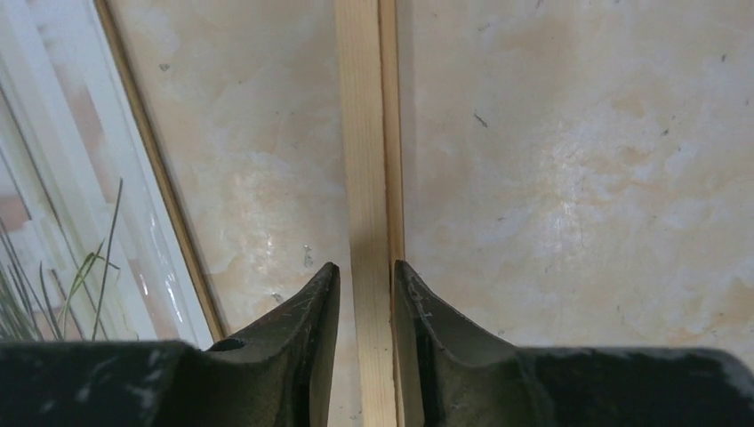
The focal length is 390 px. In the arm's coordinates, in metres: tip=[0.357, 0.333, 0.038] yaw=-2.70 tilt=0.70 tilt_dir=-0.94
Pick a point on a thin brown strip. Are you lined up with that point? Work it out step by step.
Thin brown strip: at (161, 178)
Spot straight below the gripper: (367, 269)
Offset right in the image: about -0.090 m
Offset up in the image: about 0.032 m
Image right, in the arm's axes = (cos(yaw), sin(yaw)) = (cos(-2.70), sin(-2.70)) = (-0.904, -0.427)
Image up, in the arm's axes = (-sin(yaw), cos(yaw)) = (0.427, -0.904)
Move = offset right * image right + offset up * image up = -0.090 * (-0.904, -0.427) + 0.032 * (0.427, -0.904) = (0.095, 0.010) m
Target = tip + move = (0.357, 0.333) + (0.095, 0.010) = (0.452, 0.343) m
Distance to move = sqrt(0.095^2 + 0.010^2) = 0.096 m
Lined up (within 0.02 m)? 0.096 >= 0.02, so no
